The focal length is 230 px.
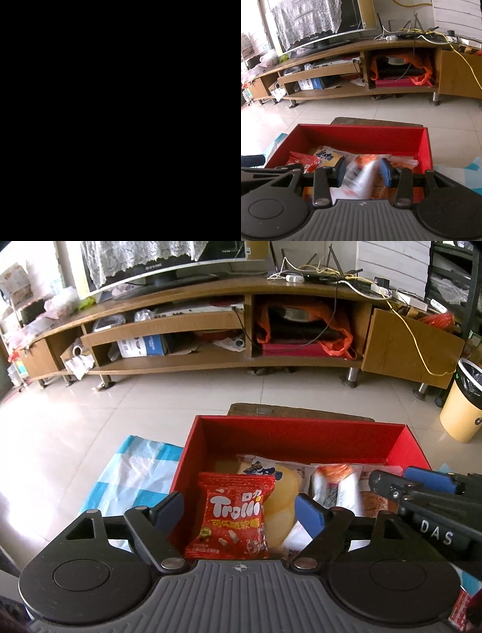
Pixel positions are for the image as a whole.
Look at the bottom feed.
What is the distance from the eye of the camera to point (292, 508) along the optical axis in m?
0.227

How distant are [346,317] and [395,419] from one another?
0.442 metres

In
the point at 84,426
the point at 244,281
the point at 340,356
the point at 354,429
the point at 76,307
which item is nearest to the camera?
the point at 354,429

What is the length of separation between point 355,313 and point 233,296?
0.459 metres

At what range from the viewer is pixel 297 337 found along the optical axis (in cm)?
70.7

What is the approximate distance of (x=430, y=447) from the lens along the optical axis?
0.608 meters

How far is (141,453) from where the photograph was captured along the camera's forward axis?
323mm

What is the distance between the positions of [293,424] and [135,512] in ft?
0.691

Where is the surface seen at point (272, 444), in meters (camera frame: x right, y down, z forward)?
(0.040, -0.001, 0.282)

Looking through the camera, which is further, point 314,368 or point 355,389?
point 314,368

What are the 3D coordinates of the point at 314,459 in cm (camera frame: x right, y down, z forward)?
(9.8, 2.0, 29.1)

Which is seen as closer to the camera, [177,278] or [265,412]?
[265,412]

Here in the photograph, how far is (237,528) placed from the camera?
19.7 centimetres

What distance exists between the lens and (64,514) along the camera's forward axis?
0.538 meters

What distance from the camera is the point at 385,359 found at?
62.6 cm

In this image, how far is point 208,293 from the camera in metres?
0.583

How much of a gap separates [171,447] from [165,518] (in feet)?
0.777
